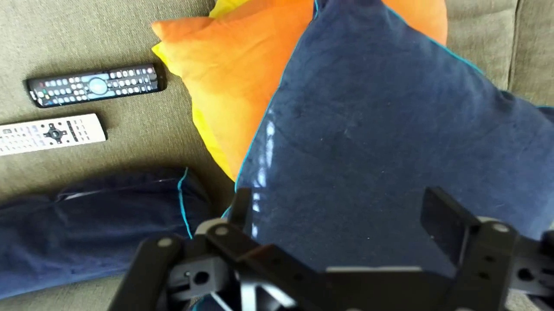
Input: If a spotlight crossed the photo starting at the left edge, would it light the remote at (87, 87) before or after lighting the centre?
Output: before
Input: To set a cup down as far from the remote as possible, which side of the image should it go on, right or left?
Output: right
